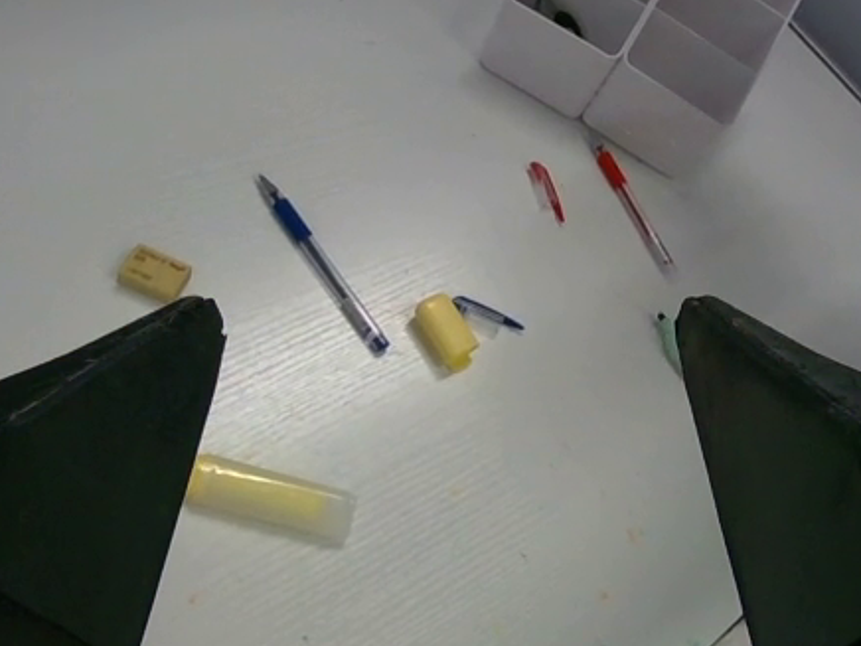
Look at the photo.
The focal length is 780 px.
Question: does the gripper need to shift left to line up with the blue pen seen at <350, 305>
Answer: Yep.

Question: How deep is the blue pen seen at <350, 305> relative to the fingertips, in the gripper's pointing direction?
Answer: Still 16.8 centimeters.

